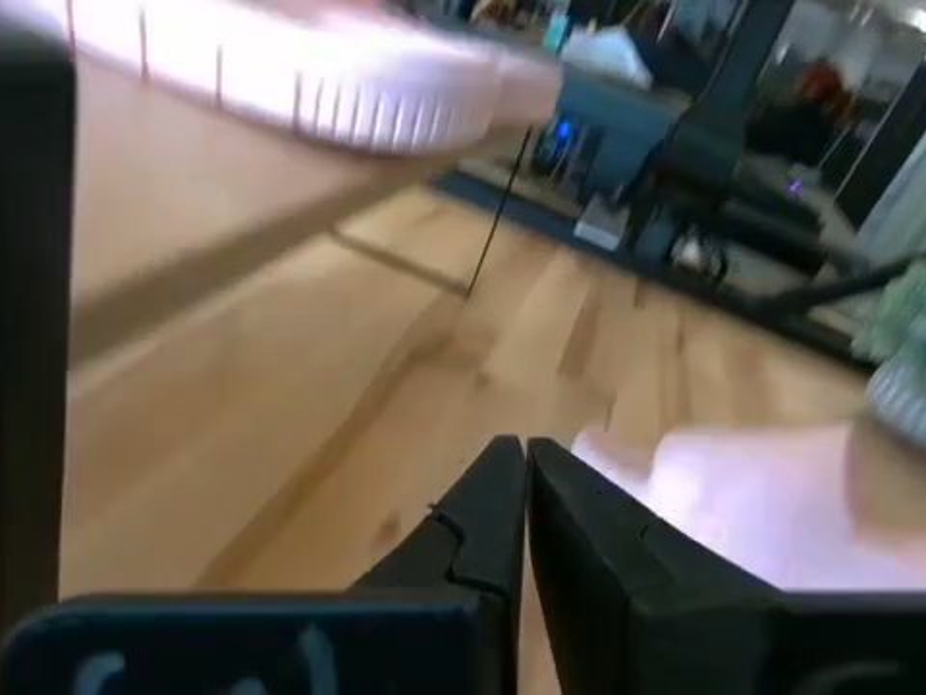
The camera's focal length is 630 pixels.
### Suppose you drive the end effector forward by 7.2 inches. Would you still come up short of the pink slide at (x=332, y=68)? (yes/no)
no

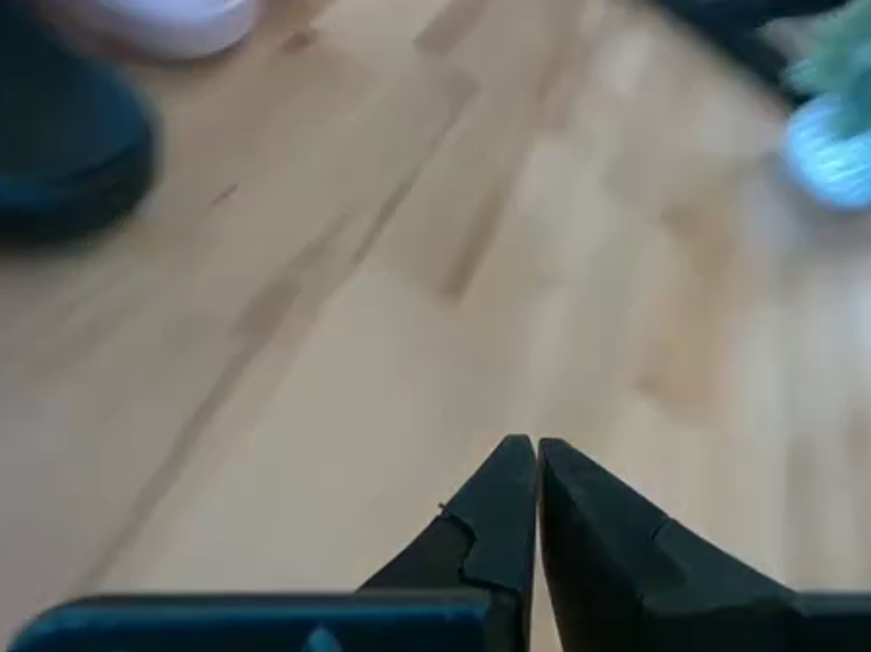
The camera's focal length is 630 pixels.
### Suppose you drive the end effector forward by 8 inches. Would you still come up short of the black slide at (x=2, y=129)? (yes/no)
no

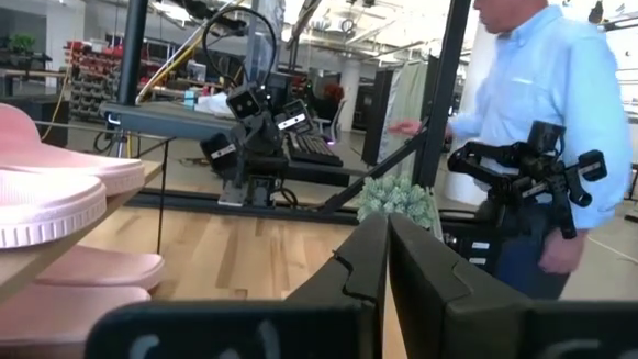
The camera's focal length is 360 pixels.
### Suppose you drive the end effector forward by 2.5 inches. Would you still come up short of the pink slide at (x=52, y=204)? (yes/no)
yes

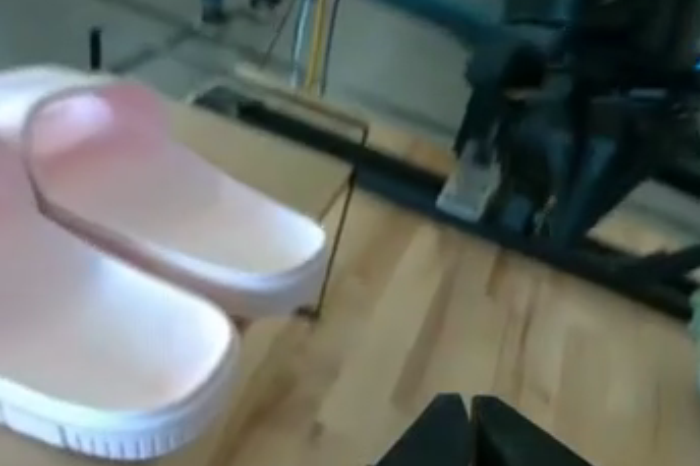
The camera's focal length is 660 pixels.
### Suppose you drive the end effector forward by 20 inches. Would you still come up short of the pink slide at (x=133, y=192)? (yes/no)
no

